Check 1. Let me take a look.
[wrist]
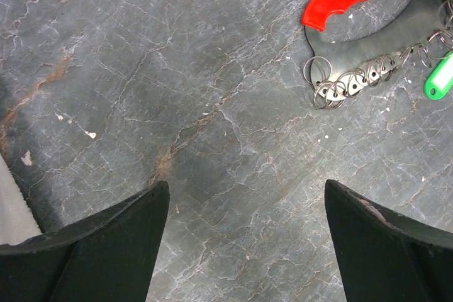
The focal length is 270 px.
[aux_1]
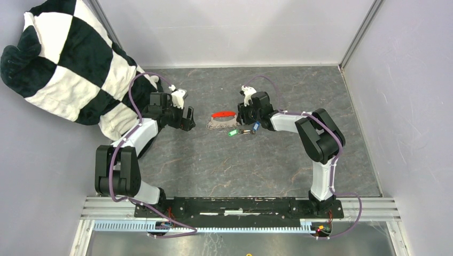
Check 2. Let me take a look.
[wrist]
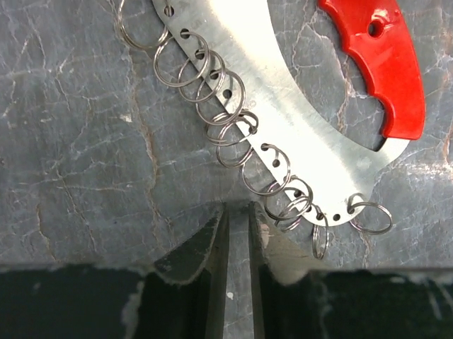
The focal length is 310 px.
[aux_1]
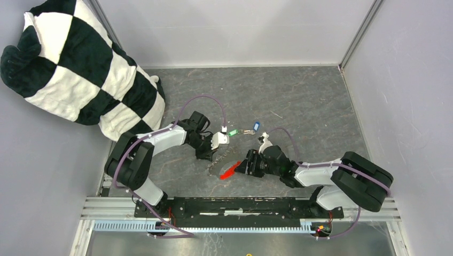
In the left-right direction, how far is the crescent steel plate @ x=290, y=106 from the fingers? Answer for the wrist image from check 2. right by 25 millimetres
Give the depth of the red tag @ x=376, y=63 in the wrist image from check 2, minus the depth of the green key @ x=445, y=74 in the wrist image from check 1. -97 millimetres
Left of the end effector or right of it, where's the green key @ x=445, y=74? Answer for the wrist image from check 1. right
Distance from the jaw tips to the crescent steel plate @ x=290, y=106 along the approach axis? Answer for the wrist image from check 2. 33 millimetres
